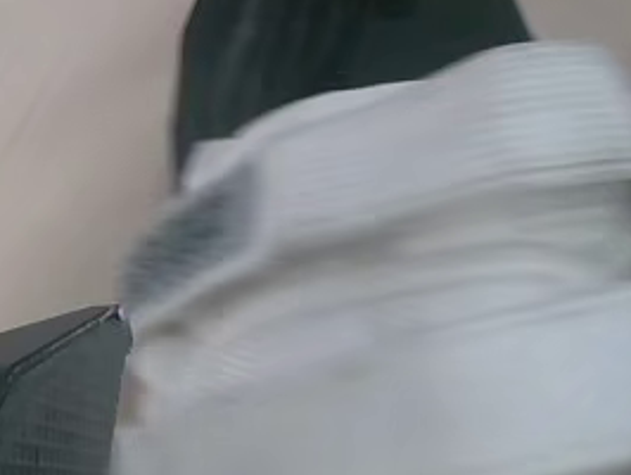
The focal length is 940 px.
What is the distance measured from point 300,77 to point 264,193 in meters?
0.049

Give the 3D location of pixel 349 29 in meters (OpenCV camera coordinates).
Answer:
(0.008, -0.046, 0.210)

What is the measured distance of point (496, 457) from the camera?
0.118 metres

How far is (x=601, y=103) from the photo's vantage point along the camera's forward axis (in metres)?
0.145

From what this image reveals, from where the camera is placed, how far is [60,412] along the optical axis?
8.2 cm

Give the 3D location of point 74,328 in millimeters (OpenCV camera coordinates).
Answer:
(-23, 9, 90)

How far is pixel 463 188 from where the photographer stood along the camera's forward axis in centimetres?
14.0

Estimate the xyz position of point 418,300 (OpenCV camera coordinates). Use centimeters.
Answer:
(1.6, 0.9, 14.0)

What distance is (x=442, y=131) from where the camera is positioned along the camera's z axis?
14.9 cm

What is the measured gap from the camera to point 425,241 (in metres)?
0.143

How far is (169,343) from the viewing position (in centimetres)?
15.8

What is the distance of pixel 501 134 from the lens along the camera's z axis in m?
0.144

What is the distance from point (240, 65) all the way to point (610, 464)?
11.9 cm

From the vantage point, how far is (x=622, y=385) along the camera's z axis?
120mm
